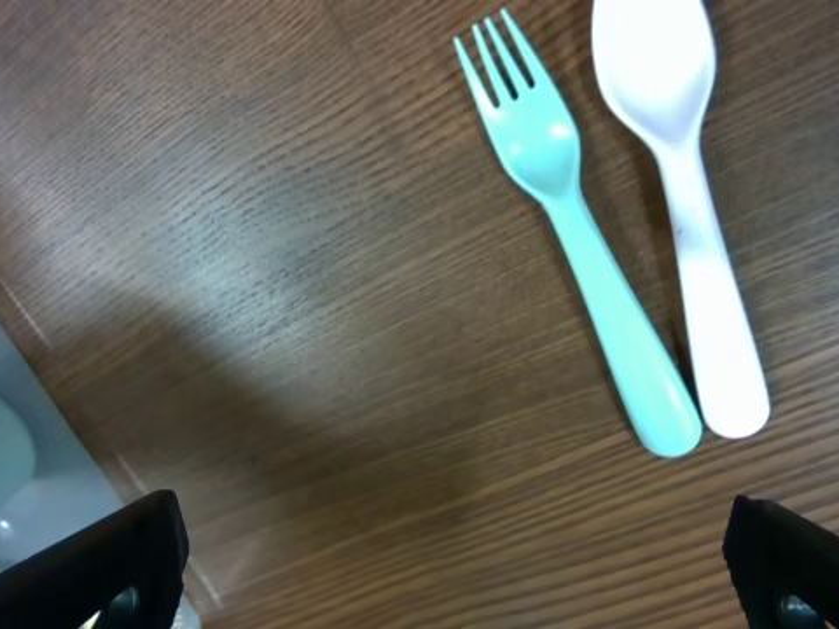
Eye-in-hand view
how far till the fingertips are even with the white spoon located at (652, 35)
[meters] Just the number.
0.107
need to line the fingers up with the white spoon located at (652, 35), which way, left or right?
right
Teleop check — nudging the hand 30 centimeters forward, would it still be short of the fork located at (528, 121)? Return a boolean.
False
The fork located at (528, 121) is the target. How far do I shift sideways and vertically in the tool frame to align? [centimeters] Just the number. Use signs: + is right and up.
[1.7, 5.2]
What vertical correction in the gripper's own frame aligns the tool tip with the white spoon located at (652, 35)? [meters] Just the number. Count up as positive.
0.076
